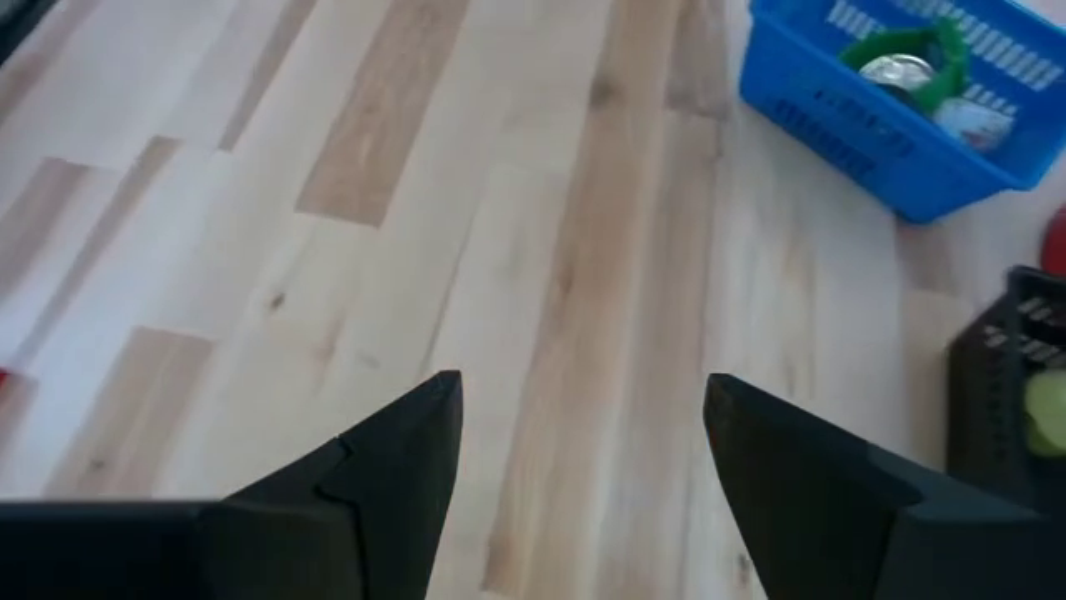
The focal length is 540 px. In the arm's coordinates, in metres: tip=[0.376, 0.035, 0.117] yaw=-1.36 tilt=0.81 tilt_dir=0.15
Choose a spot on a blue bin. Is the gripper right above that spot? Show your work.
Blue bin: pixel (916, 167)
Going straight down, the gripper lands at: (539, 482)
Error right in the image ≈ 0.181 m
Error up in the image ≈ 0.144 m
Image right, in the arm's axes = (cos(yaw), sin(yaw)) = (cos(-1.36), sin(-1.36)) = (0.209, -0.978)
Image up, in the arm's axes = (-sin(yaw), cos(yaw)) = (0.978, 0.209)
Move = error right × image right + error up × image up = 0.181 × (0.209, -0.978) + 0.144 × (0.978, 0.209) = (0.179, -0.147) m
New position = tip + move = (0.376, 0.035) + (0.179, -0.147) = (0.555, -0.112) m
Distance to move = √(0.179² + (-0.147)²) = 0.232 m
Lined up (within 0.02 m)? 0.232 ≥ 0.02, so no
